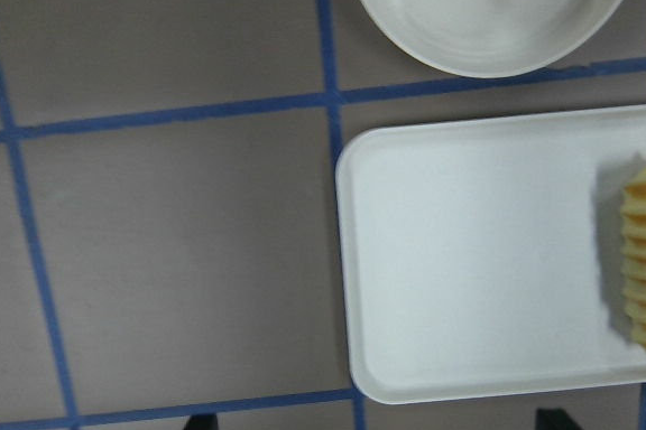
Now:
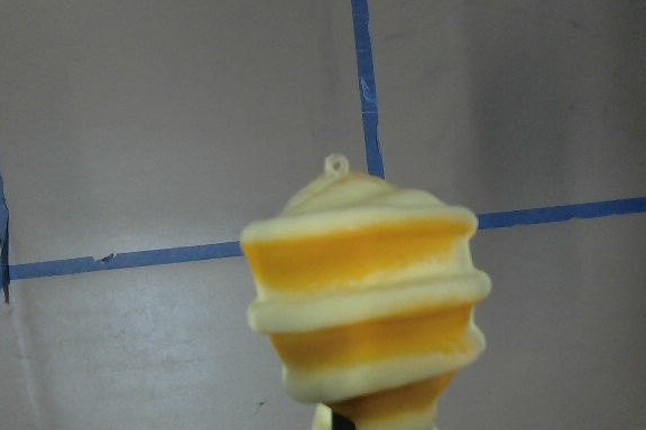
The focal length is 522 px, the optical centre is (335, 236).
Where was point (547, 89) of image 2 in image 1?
[134, 3]
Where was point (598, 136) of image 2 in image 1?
[184, 46]
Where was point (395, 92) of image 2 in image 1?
[1, 7]
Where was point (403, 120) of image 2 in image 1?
[12, 32]
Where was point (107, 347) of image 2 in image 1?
out of view
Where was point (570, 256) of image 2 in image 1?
[176, 155]
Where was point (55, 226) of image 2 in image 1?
out of view
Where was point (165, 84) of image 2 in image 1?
out of view
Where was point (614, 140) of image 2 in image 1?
[199, 50]
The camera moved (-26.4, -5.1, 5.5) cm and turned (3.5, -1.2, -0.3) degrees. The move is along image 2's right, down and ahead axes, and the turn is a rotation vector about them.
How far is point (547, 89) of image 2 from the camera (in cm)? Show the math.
Same point in image 1: (134, 3)
Lens distortion: small
With the camera's turn undone = (134, 3) rotated by (-3.5, 1.2, 0.3) degrees = (152, 41)
Shift in x = 152 - 547 = -395 px
Pixels from centre = 152 - 335 = -183 px
Depth = (focal length × move right - pixels from centre × move ahead) / shift = (522 × (-26.4) - (-183) × 5.5) / (-395) = (-13780.8 - (-1006.5)) / (-395) = -12774.3 / (-395) = 32.3 cm
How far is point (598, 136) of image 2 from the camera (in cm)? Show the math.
Same point in image 1: (184, 46)
Lens distortion: small
With the camera's turn undone = (184, 46) rotated by (-3.5, 1.2, 0.3) degrees = (200, 82)
Shift in x = 200 - 598 = -398 px
Pixels from centre = 200 - 335 = -135 px
Depth = (focal length × move right - pixels from centre × move ahead) / shift = (522 × (-26.4) - (-135) × 5.5) / (-398) = (-13780.8 - (-742.5)) / (-398) = -13038.3 / (-398) = 32.8 cm
